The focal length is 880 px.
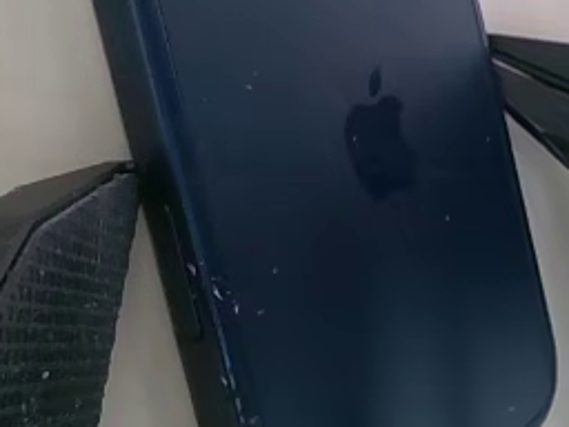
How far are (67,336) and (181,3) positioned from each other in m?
0.041

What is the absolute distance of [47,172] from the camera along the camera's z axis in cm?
9.9

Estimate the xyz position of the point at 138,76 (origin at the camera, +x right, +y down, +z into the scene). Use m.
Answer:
(-0.017, -0.016, 0.101)

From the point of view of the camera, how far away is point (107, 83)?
105mm

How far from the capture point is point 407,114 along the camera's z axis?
0.447ft

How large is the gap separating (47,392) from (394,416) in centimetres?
6.1

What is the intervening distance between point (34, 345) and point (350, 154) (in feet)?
0.197

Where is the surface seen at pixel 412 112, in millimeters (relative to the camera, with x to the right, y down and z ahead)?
(20, -16, 137)

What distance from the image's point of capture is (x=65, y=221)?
0.081m

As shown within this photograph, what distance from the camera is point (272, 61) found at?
0.112 metres

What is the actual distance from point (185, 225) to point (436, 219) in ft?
0.173

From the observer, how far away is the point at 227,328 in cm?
10.3

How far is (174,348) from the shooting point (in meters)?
0.110

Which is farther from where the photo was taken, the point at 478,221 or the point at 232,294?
the point at 478,221

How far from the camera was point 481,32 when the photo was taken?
156 millimetres

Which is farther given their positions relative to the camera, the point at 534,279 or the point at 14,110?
the point at 534,279

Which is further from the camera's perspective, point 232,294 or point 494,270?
point 494,270

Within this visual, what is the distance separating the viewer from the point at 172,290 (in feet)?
0.346

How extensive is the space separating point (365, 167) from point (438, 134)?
0.074ft

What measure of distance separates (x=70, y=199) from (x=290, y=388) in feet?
0.133

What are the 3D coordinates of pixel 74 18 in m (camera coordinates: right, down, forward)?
(-0.024, -0.023, 0.102)
